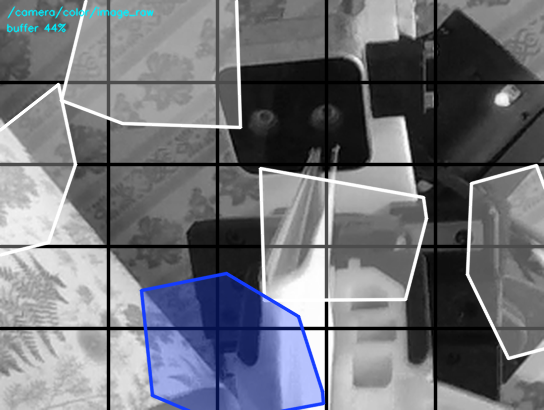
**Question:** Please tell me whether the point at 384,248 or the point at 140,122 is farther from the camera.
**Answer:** the point at 140,122

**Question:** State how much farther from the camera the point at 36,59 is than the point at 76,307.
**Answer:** 13.2cm

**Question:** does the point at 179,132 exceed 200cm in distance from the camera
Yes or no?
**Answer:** no

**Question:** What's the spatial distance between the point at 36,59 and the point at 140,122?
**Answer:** 14.2cm

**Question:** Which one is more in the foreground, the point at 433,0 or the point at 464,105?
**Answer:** the point at 464,105

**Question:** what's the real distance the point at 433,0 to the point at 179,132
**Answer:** 32.2cm

